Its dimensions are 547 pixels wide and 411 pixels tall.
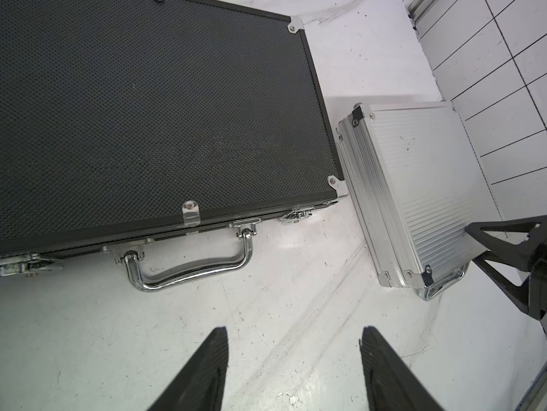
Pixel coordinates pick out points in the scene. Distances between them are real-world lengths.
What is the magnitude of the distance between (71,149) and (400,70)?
48.9cm

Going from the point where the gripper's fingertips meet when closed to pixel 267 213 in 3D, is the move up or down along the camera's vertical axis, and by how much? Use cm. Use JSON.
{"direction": "up", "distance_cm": 4.4}

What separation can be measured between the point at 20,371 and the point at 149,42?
242 millimetres

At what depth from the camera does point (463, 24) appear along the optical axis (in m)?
0.452

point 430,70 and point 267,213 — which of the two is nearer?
point 267,213

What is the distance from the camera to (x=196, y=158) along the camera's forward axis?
7.16 inches

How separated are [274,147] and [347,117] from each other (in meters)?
0.123

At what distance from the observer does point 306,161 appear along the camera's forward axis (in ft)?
0.711

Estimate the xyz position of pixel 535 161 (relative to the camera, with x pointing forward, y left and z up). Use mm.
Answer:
(398, -478, 75)

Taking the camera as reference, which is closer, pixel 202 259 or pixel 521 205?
pixel 202 259

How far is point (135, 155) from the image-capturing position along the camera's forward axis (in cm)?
16.8

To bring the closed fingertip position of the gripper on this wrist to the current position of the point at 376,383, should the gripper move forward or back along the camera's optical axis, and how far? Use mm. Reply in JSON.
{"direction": "back", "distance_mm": 21}

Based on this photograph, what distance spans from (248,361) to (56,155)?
0.212 meters

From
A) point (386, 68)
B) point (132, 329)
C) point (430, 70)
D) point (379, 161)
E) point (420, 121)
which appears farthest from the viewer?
point (430, 70)

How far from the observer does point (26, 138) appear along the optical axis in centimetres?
14.8

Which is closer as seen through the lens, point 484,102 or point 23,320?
point 23,320

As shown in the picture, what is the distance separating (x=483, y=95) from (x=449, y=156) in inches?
10.89

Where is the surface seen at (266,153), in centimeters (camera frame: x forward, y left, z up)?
(20.4, 0.5, 4.3)

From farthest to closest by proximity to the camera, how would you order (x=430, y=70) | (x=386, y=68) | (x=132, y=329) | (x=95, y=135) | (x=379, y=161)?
(x=430, y=70) → (x=386, y=68) → (x=379, y=161) → (x=132, y=329) → (x=95, y=135)

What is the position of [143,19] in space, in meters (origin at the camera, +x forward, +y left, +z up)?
(0.191, 0.105, 0.141)

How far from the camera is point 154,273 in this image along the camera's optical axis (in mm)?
206

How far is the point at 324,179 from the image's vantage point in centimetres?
22.0

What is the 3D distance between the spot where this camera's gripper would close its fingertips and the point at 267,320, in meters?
0.146

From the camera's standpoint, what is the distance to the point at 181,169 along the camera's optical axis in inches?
6.93

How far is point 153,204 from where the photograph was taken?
0.540 feet

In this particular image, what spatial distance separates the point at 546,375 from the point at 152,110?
2.162ft

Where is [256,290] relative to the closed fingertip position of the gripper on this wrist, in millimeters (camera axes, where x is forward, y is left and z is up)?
(137, 20, -30)
